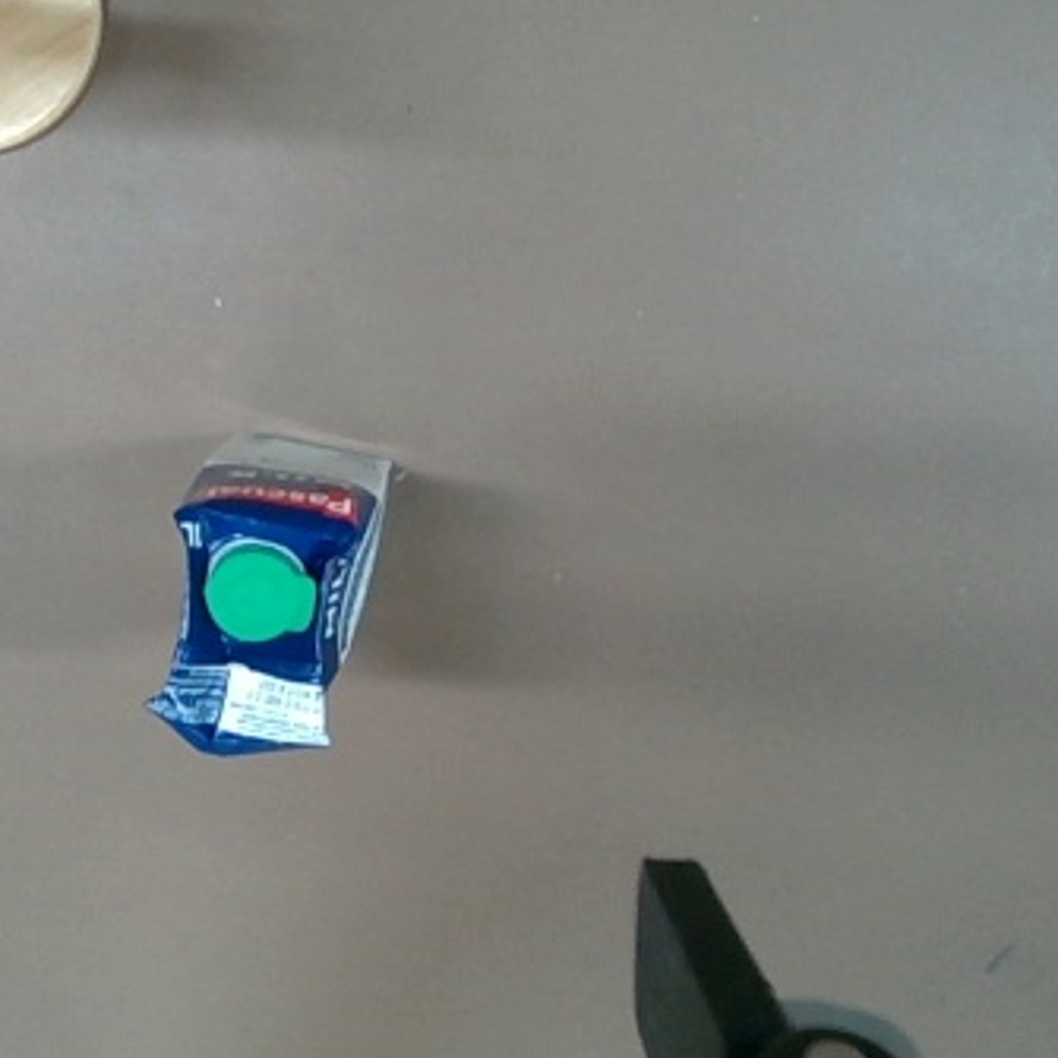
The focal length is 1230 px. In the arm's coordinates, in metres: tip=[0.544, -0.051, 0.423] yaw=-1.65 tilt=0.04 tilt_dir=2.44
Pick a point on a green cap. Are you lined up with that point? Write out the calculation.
Green cap: at (260, 585)
Going straight down, the gripper lands at: (353, 560)
Gap right in the picture ≈ -0.030 m
Gap up in the picture ≈ -0.003 m
Picture right, in the arm's axes = (cos(yaw), sin(yaw)) = (cos(-1.65), sin(-1.65)) = (-0.079, -0.997)
Picture up, in the arm's axes = (-sin(yaw), cos(yaw)) = (0.997, -0.079)
Move = gap right * picture right + gap up * picture up = -0.030 * (-0.079, -0.997) + (-0.003) * (0.997, -0.079) = (-0.001, 0.030) m
Target = tip + move = (0.544, -0.051) + (-0.001, 0.030) = (0.543, -0.021) m
Distance to move = sqrt((-0.001)^2 + 0.030^2) = 0.030 m
Lined up (within 0.02 m)? 0.030 >= 0.02, so no
